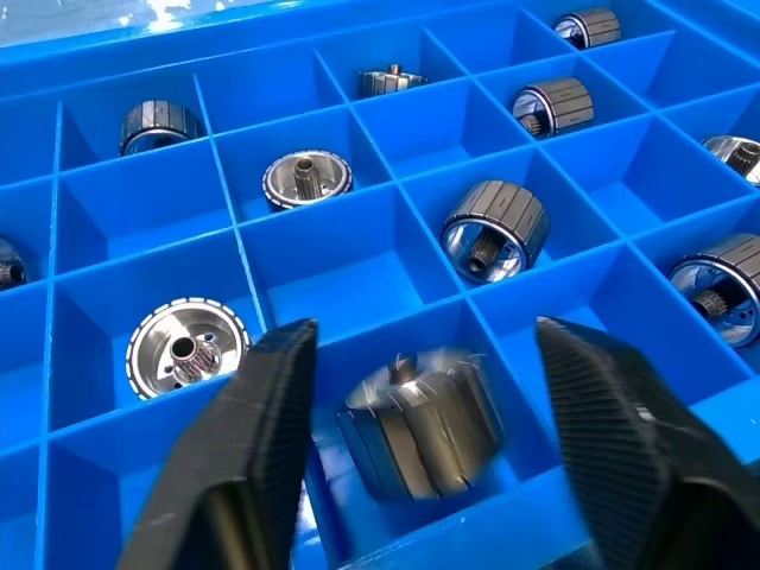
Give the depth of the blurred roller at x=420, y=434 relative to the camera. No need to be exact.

Approximately 10 cm.

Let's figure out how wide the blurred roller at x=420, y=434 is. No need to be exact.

Approximately 4 cm.

